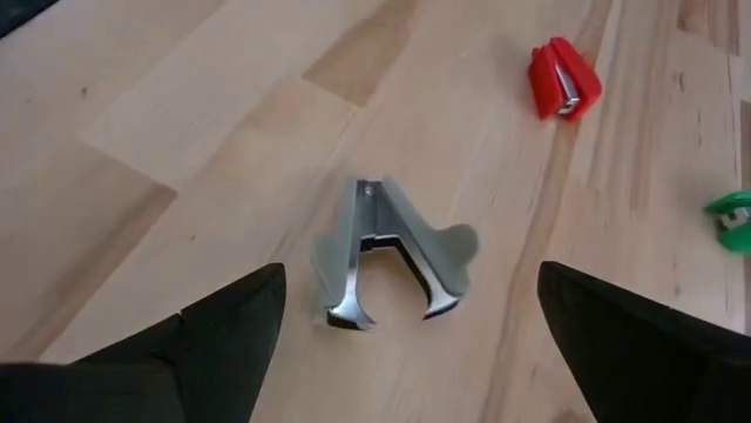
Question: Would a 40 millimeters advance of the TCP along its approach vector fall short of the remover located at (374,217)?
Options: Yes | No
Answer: No

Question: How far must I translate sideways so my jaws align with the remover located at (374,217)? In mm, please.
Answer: left by 13 millimeters

